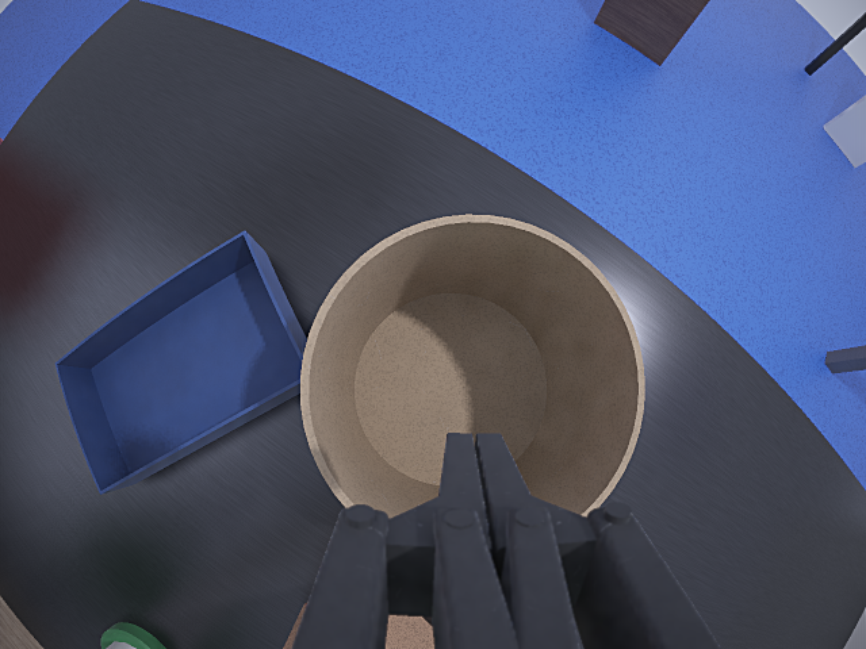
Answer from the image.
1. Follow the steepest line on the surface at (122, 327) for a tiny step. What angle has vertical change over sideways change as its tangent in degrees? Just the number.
90
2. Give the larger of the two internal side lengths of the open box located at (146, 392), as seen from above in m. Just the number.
0.205
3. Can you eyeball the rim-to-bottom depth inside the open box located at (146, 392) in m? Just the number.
0.047
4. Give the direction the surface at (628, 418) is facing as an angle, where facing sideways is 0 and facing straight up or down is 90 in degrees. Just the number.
1
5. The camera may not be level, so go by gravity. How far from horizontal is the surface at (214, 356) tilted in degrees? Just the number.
0
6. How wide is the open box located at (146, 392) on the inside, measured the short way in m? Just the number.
0.111
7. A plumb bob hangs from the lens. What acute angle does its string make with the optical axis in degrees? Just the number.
10
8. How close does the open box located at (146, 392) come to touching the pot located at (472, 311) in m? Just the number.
0.015
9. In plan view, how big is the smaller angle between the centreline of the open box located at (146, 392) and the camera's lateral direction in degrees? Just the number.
29
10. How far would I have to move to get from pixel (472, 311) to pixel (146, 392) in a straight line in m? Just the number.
0.284
